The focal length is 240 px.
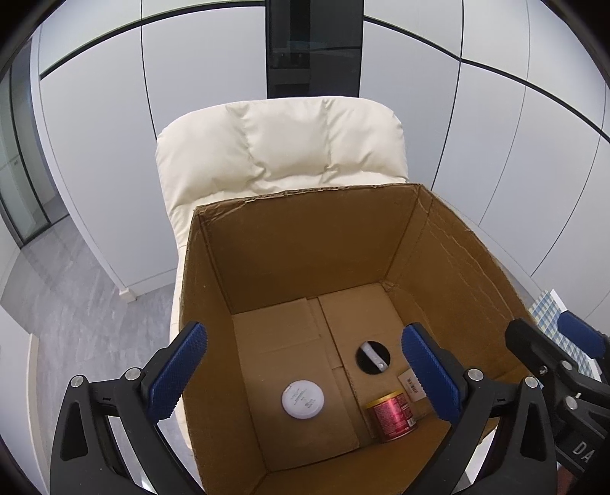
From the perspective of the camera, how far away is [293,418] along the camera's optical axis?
26.7cm

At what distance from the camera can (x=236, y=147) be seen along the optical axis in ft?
1.254

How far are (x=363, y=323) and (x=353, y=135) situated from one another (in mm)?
366

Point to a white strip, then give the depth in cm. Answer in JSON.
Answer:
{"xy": [374, 358], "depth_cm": 31.7}

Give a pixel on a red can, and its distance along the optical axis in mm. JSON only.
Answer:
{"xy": [393, 415], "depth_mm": 223}

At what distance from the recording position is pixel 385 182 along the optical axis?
1.490 ft

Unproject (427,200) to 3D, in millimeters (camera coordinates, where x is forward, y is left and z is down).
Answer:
(281, -169, -79)

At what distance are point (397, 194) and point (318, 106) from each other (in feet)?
0.894

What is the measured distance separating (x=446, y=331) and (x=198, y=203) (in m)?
0.446

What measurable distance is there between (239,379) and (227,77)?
762mm

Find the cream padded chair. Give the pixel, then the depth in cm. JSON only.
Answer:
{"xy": [282, 152], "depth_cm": 41.9}

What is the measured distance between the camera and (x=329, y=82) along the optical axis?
2.188ft

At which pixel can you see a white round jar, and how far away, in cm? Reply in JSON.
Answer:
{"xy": [303, 400], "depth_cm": 27.2}

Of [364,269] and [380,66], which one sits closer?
[364,269]

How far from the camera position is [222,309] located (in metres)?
0.298

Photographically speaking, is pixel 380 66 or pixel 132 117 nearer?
pixel 132 117

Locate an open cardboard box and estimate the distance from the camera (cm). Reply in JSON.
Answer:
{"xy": [305, 244], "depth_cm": 30.4}

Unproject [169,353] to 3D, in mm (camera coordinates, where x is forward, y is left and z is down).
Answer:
(76, 53, 38)

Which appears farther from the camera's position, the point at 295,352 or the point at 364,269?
the point at 364,269

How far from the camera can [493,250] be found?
1079mm

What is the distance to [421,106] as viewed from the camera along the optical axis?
0.891 meters

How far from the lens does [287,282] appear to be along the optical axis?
350mm
